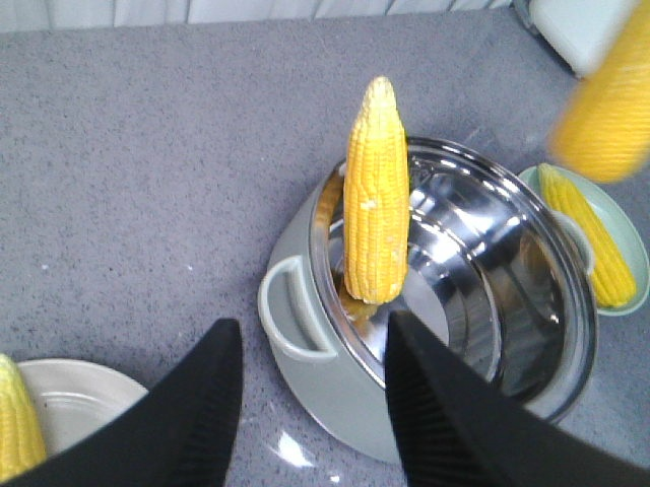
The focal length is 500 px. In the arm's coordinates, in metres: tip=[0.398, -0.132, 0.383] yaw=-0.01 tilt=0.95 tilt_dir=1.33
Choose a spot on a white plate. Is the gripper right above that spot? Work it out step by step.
White plate: pixel (79, 396)
Going straight down, the gripper lands at: (172, 466)
Offset right in the picture ~ -0.070 m
Offset up in the picture ~ 0.041 m
Picture right, in the arm's axes = (cos(yaw), sin(yaw)) = (cos(-0.01), sin(-0.01)) = (1.000, -0.010)
Picture up, in the arm's axes = (-sin(yaw), cos(yaw)) = (0.010, 1.000)
Move = offset right * picture right + offset up * picture up = -0.070 * (1.000, -0.010) + 0.041 * (0.010, 1.000) = (-0.070, 0.042) m
New position = tip + move = (0.398, -0.132) + (-0.070, 0.042) = (0.328, -0.090) m
Distance to move = sqrt((-0.070)**2 + 0.042**2) = 0.082 m
Lined up (within 0.02 m)? 0.082 >= 0.02, so no
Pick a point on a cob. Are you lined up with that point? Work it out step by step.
Cob: pixel (376, 187)
Going straight down, the gripper lands at: (172, 466)
Offset right in the picture ~ 0.095 m
Offset up in the picture ~ 0.162 m
Picture right, in the arm's axes = (cos(yaw), sin(yaw)) = (cos(-0.01), sin(-0.01)) = (1.000, -0.010)
Picture up, in the arm's axes = (-sin(yaw), cos(yaw)) = (0.010, 1.000)
Move = offset right * picture right + offset up * picture up = 0.095 * (1.000, -0.010) + 0.162 * (0.010, 1.000) = (0.097, 0.161) m
New position = tip + move = (0.398, -0.132) + (0.097, 0.161) = (0.495, 0.029) m
Distance to move = sqrt(0.097**2 + 0.161**2) = 0.188 m
Lined up (within 0.02 m)? 0.188 >= 0.02, so no
